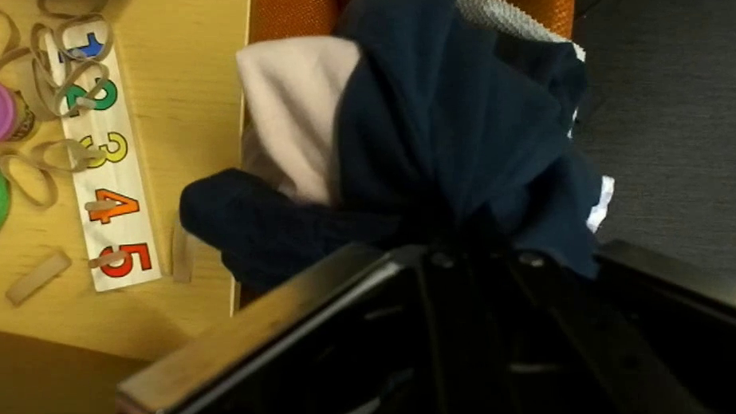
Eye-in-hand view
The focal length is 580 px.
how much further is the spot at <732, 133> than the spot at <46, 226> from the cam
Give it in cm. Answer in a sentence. Measured from the camera, the spot at <732, 133> sits behind the spot at <46, 226> by 82.2 centimetres.
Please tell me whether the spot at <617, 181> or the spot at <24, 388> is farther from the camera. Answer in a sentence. Between the spot at <24, 388> and the spot at <617, 181>, the one that lies farther from the camera is the spot at <617, 181>.
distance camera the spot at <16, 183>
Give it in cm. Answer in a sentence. The camera is separated from the spot at <16, 183> by 47.5 centimetres.
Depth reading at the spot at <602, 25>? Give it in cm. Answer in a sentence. The range from the camera to the spot at <602, 25> is 128.0 centimetres.
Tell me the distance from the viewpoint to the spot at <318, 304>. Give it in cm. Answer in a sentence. From the viewpoint of this photo, the spot at <318, 304> is 10.6 centimetres away.
